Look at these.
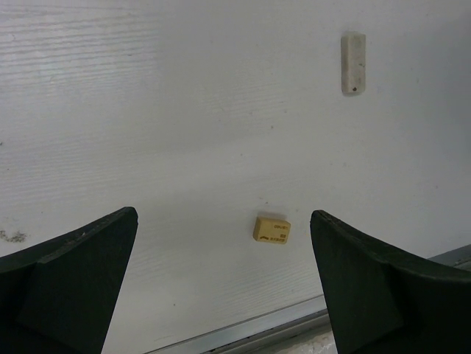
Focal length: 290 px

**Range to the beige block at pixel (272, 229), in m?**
Roughly 0.278 m

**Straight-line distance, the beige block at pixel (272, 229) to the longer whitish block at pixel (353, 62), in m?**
Roughly 0.179 m

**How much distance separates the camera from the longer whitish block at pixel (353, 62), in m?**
Roughly 0.275 m

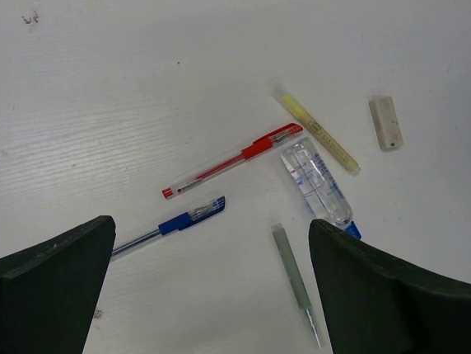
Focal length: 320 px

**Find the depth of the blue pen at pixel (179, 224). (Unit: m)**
Roughly 0.284 m

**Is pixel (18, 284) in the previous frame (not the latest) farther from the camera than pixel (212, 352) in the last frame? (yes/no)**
No

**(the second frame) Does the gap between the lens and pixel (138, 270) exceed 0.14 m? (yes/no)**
Yes

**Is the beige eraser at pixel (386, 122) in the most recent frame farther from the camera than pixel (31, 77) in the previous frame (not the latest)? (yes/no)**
Yes

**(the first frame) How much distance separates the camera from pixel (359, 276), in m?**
Roughly 0.093 m

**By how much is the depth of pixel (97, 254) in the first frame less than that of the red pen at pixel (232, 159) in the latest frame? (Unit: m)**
0.195 m

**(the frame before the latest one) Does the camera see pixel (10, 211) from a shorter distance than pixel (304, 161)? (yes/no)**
Yes

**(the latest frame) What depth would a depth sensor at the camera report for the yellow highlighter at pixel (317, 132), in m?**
Roughly 0.325 m

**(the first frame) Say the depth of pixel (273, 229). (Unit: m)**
Roughly 0.279 m

